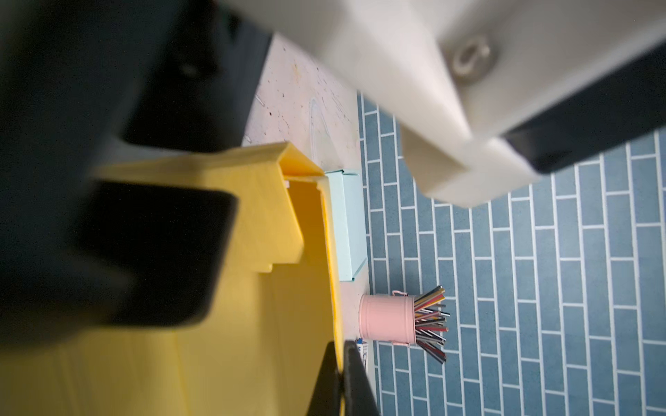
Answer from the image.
What's the depth of the surface at (490, 28) in this frame?
~4.7 cm
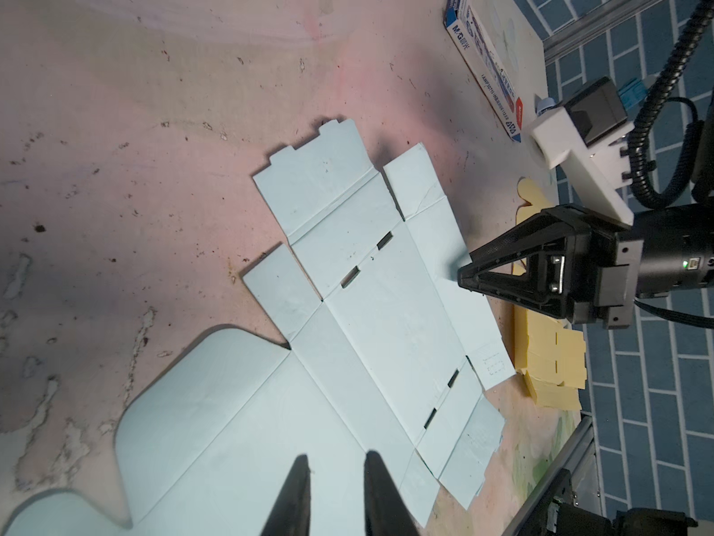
What's the depth of the blue sheet at (382, 325) in this frame?
~23.7 cm
